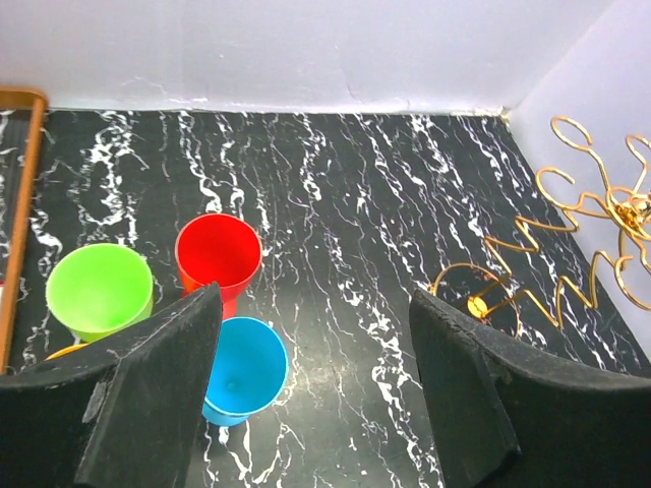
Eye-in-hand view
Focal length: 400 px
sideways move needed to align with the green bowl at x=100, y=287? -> 8.0 in left
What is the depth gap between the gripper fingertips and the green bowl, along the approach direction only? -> Around 5.0 in
